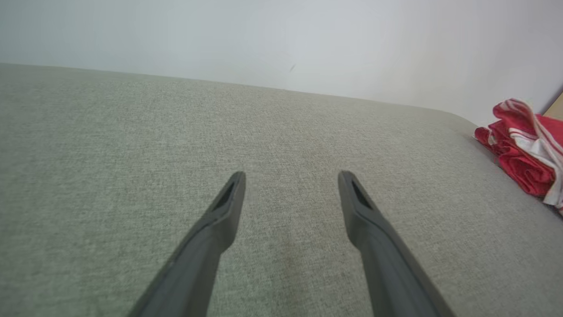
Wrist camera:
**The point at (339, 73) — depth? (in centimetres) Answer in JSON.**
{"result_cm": 54.4}

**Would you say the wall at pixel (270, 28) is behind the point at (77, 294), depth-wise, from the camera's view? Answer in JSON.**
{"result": true}

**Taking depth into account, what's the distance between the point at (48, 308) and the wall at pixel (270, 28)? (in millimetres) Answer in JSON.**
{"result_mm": 478}

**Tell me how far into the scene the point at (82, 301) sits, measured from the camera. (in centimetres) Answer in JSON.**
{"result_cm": 9.4}

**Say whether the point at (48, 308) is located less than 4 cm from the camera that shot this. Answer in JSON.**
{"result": false}

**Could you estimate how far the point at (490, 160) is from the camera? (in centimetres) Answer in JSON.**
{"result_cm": 33.2}

